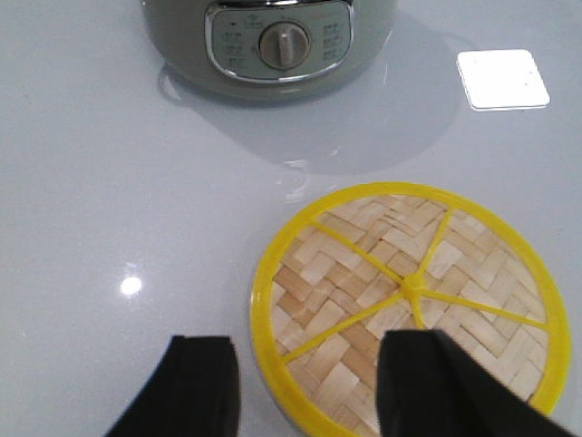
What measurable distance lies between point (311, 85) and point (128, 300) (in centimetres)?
24.1

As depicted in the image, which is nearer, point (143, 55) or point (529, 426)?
point (529, 426)

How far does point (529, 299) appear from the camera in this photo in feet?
1.268

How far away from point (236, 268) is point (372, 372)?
0.451 ft

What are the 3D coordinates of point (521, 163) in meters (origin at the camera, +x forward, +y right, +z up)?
(0.489, 0.205, 0.049)

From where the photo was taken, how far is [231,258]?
43.4 cm

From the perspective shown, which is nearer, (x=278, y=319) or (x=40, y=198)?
(x=278, y=319)

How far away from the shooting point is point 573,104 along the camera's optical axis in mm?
531

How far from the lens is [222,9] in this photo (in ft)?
1.404

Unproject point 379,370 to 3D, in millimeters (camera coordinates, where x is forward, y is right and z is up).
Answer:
(106, 17, -30)

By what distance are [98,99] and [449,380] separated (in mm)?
515

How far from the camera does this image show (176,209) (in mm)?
462

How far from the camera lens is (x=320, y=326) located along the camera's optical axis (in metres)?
0.370

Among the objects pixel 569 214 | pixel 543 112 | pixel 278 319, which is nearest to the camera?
pixel 278 319

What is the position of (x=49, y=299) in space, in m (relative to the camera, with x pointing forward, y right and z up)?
(0.415, -0.180, -0.060)

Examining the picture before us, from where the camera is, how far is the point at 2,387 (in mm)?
377

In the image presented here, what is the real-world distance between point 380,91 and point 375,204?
0.160 metres

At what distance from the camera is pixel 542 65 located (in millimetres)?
564

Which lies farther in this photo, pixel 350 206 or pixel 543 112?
pixel 543 112

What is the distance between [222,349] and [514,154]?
1.506 feet

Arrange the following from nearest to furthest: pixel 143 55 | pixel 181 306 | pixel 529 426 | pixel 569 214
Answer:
1. pixel 529 426
2. pixel 181 306
3. pixel 569 214
4. pixel 143 55

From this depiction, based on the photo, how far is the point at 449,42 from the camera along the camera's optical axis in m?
0.583

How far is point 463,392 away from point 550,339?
331 mm
